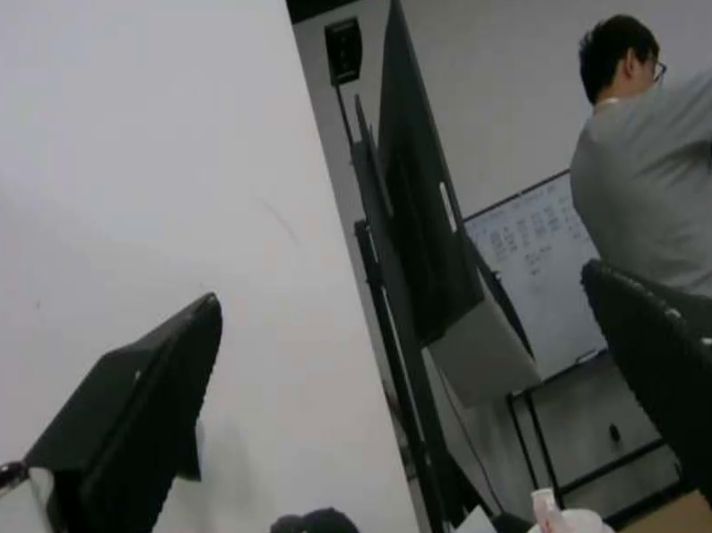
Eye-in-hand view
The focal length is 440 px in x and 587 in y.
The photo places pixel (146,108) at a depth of ninety-seven centimetres.
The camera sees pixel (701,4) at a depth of three hundred thirty-five centimetres.
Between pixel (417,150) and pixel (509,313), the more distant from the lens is pixel (509,313).
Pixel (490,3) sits three hundred thirty-seven centimetres from the camera.
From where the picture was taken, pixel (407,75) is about ninety-three centimetres away.
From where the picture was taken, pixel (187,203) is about ninety-four centimetres away.
